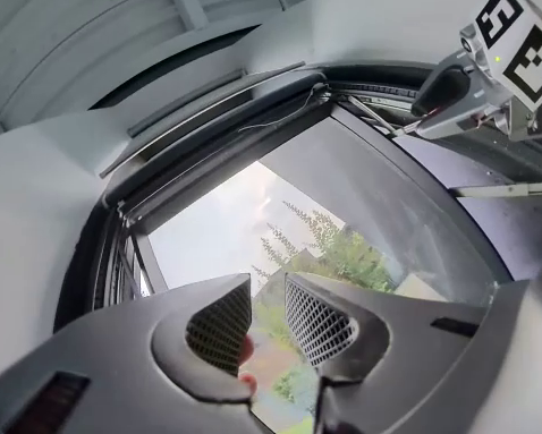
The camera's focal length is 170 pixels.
1. Depth reading at pixel (238, 58)? Reply in plain English.
732 mm.
2. If I'm looking through this camera, how far away is pixel (135, 257)? Reply in plain English.
It's 320 mm away.
3. What's the distance to pixel (167, 178) from the camera position? Reply in plain English.
338 mm.
4. I'd like the distance from the camera to pixel (323, 33). Reply in plain English.
It's roughly 316 mm from the lens.
5. Tell me: pixel (245, 56) or pixel (280, 57), which is nearer the camera? Reply in plain English.
pixel (280, 57)
